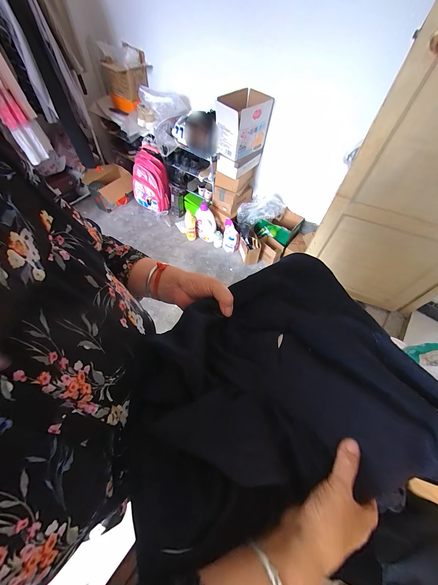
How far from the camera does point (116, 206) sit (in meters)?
2.094

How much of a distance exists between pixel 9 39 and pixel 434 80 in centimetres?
203.5

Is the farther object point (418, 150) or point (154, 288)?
point (418, 150)

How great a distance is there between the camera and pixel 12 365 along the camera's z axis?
0.160 metres

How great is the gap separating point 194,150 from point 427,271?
67.11 inches

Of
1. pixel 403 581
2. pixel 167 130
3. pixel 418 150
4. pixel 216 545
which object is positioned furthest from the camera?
pixel 167 130

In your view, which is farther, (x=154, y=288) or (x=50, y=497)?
(x=154, y=288)

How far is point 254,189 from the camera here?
1.927m

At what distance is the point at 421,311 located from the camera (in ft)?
5.153

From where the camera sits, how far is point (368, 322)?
33.8 centimetres

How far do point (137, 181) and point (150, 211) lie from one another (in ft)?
0.891

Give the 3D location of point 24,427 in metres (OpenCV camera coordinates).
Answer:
(-0.140, 0.097, 0.159)

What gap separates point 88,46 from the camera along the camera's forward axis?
1.617 meters

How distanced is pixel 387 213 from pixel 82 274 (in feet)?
4.692

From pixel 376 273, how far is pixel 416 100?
876 millimetres

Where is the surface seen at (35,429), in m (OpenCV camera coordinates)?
(-0.137, 0.102, 0.165)

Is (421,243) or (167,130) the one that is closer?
(421,243)

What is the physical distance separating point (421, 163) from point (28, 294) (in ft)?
4.544

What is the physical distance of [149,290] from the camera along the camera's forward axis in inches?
14.42

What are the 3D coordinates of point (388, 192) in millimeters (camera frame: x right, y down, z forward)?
(825, -487, 1076)

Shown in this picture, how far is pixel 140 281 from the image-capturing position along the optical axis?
0.364m

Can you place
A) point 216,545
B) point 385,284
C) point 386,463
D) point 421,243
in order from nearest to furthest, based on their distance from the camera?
1. point 216,545
2. point 386,463
3. point 421,243
4. point 385,284

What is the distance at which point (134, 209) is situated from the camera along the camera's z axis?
6.962 feet
